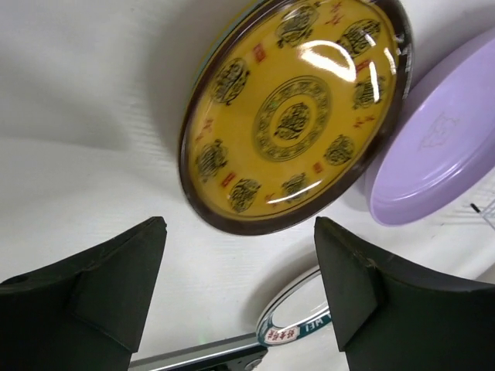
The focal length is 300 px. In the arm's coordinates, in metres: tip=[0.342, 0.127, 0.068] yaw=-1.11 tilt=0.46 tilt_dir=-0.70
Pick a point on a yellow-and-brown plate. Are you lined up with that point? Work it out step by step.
Yellow-and-brown plate: at (299, 93)
Where the gripper would land: (216, 185)
Offset right in the image ≈ 0.053 m
Offset up in the image ≈ 0.042 m
Image right, in the arm's axes = (cos(yaw), sin(yaw)) = (cos(-1.11), sin(-1.11)) = (0.445, -0.896)
Image up, in the arm's axes = (-sin(yaw), cos(yaw)) = (0.896, 0.445)
Move = offset right · image right + offset up · image up = 0.053 · (0.445, -0.896) + 0.042 · (0.896, 0.445) = (0.061, -0.029) m
New position = tip + move = (0.342, 0.127) + (0.061, -0.029) = (0.403, 0.098) m
Distance to move = √(0.061² + (-0.029)²) = 0.068 m
Lined up (within 0.02 m)? 0.068 ≥ 0.02, so no
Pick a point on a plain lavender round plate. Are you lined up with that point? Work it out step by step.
Plain lavender round plate: at (441, 152)
Where the gripper would land: (216, 185)
Offset right in the image ≈ 0.240 m
Offset up in the image ≈ -0.059 m, ignoring height (the point only appears above the landing spot because of the viewpoint)
Image right, in the arm's axes = (cos(yaw), sin(yaw)) = (cos(-1.11), sin(-1.11)) = (0.445, -0.896)
Image up, in the arm's axes = (-sin(yaw), cos(yaw)) = (0.896, 0.445)
Move = offset right · image right + offset up · image up = 0.240 · (0.445, -0.896) + (-0.059) · (0.896, 0.445) = (0.054, -0.241) m
New position = tip + move = (0.342, 0.127) + (0.054, -0.241) = (0.396, -0.114) m
Distance to move = √(0.054² + (-0.241)²) = 0.247 m
Lined up (within 0.02 m)? 0.247 ≥ 0.02, so no
